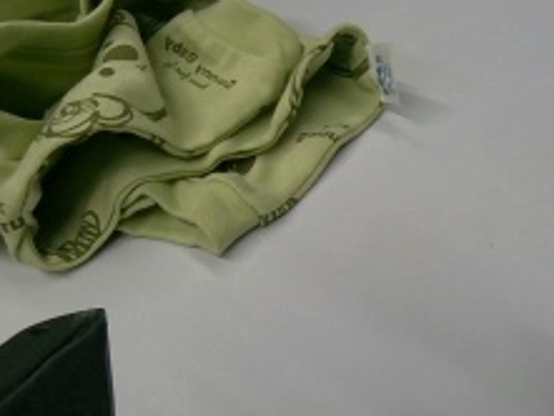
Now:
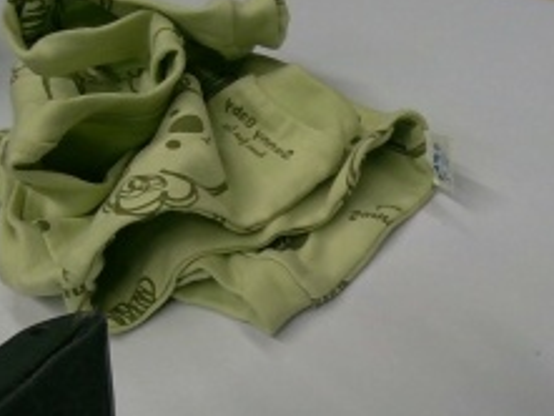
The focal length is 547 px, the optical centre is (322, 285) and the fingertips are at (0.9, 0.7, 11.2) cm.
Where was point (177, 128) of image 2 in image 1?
[110, 57]
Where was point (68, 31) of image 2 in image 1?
out of view
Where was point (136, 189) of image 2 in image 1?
[68, 114]
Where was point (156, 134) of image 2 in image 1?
[92, 68]
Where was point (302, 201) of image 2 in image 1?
[246, 126]
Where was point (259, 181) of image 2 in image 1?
[202, 110]
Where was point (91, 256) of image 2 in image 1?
[25, 184]
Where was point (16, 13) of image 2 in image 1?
out of view
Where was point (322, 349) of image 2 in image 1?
[272, 263]
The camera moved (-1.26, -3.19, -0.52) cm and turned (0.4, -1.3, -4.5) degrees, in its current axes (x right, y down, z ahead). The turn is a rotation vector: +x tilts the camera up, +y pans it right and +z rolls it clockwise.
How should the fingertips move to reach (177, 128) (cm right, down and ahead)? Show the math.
In image 1: (110, 57)
Lens distortion: small
Without the rotation = (110, 57) rotated by (-0.4, 1.3, 4.5) degrees = (143, 48)
Shift in y = 48 − 128 = -80 px
Pixels from centre = 48 − 285 = -237 px
Depth = (focal length × move down − pixels from centre × move ahead) / shift = (547 × (-3.19) − (-237) × (-0.52)) / (-80) = (-1744.93 − 123.24) / (-80) = -1868.17 / (-80) = 23.4 cm
Right of the camera = (x − centre x) × depth / focal length = (177 − 322) × 23.4 / 547 = -6.2 cm
Down from the camera = (y − centre y) × depth / focal length = (128 − 285) × 23.4 / 547 = -6.7 cm
Offset = (right, down, depth) − fingertips = (-6.2, -6.7, 23.4) − (0.9, 0.7, 11.2) = (-7.1, -7.4, 12.2) cm
If I closed now, would that point be between the fingertips? no
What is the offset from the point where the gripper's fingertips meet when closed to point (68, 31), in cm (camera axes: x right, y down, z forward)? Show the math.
In image 1: out of view, so can't triangulate
Depth by eye ≈ 25.4 cm
Right of the camera = (x − centre x) × depth / focal length = (68 − 322) × 25.4 / 547 = -11.8 cm
Down from the camera = (y − centre y) × depth / focal length = (31 − 285) × 25.4 / 547 = -11.8 cm
Offset = (right, down, depth) − fingertips = (-11.8, -11.8, 25.4) − (0.9, 0.7, 11.2) = (-12.7, -12.5, 14.2) cm
If I closed now, would that point be between the fingertips? no
